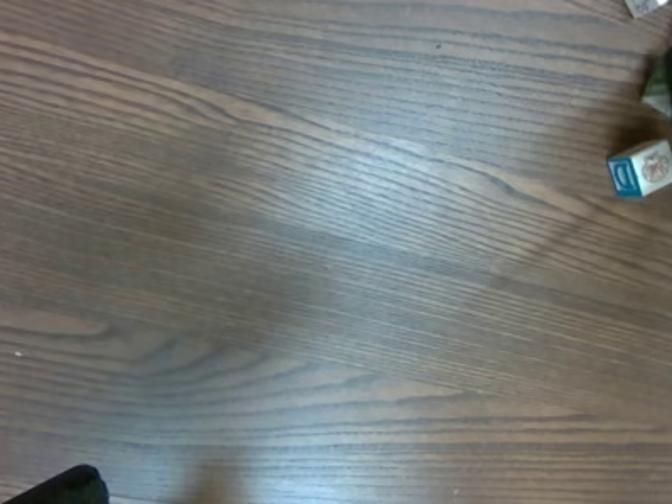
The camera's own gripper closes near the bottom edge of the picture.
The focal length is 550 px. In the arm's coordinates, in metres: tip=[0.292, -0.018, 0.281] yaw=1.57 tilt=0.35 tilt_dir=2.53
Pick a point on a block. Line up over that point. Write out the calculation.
Block: pixel (642, 167)
Spot straight below the gripper: (297, 281)
Error right in the picture ≈ 0.233 m
Error up in the picture ≈ 0.079 m
Picture right, in the arm's axes = (cos(yaw), sin(yaw)) = (cos(1.57), sin(1.57)) = (0.001, 1.000)
Picture up, in the arm's axes = (-sin(yaw), cos(yaw)) = (-1.000, 0.001)
Move = error right * picture right + error up * picture up = 0.233 * (0.001, 1.000) + 0.079 * (-1.000, 0.001) = (-0.079, 0.233) m
Goal = tip + move = (0.292, -0.018) + (-0.079, 0.233) = (0.213, 0.215) m
Distance to move = sqrt((-0.079)^2 + 0.233^2) = 0.246 m
Already lined up (within 0.02 m)? 0.246 >= 0.02, so no
